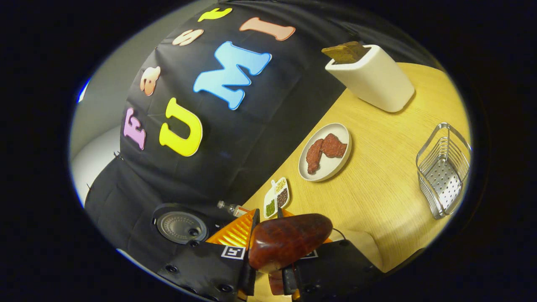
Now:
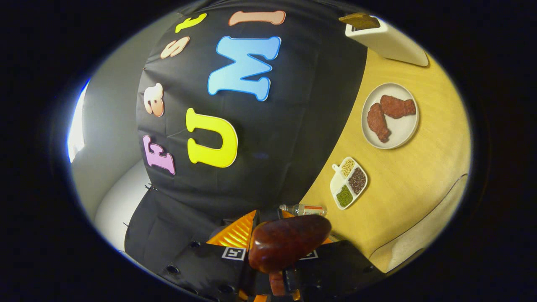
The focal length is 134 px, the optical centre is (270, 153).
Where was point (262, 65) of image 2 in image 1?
[244, 78]
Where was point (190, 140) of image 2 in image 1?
[165, 124]
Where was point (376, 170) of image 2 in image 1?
[298, 195]
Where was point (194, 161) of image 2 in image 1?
[162, 143]
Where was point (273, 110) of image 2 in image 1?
[238, 120]
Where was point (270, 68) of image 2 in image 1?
[249, 82]
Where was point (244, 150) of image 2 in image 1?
[205, 147]
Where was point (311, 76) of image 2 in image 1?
[282, 99]
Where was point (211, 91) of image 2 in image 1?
[195, 89]
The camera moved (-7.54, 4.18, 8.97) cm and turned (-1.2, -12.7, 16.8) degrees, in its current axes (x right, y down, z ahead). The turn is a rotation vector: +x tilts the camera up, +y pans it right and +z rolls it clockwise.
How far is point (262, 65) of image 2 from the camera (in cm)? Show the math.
Same point in image 1: (244, 78)
Lens distortion: too large to triangulate
Depth: about 42.3 cm
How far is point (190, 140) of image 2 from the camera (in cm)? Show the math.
Same point in image 1: (165, 124)
Lens distortion: too large to triangulate
Depth: about 60.0 cm
